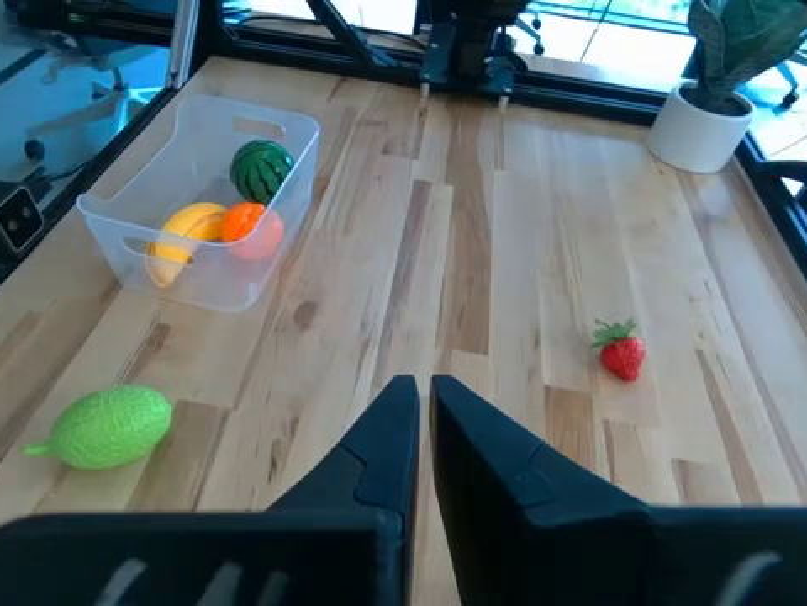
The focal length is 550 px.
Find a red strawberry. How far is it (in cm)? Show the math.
Position in the image: (622, 352)
Edges: (619, 324), (619, 376)
Span in the image = 376 - 324 = 52 px
Actual span ~ 4.2 cm
Depth = focal length * actual span / span in the image = 550 * 4.2 / 52 = 44.4 cm
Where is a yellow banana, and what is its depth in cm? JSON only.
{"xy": [195, 219], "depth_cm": 43.8}
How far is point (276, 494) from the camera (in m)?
0.347
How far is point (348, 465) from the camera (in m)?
0.069
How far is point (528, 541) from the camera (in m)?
0.055
